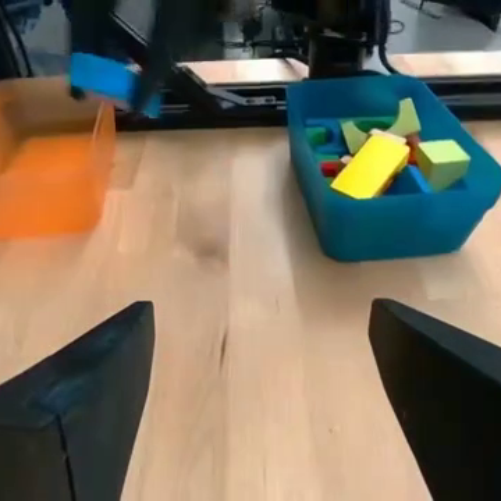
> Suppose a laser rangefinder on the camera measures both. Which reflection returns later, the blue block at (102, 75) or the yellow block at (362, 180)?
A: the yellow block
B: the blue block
A
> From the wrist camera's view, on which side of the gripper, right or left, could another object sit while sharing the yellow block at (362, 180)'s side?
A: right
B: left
A
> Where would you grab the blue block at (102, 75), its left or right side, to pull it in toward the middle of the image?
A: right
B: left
A
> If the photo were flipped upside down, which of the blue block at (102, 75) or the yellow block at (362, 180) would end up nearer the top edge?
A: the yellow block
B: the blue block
A
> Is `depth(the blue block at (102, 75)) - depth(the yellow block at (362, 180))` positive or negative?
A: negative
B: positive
A
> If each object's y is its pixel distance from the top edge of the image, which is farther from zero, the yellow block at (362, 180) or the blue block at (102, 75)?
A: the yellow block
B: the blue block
A
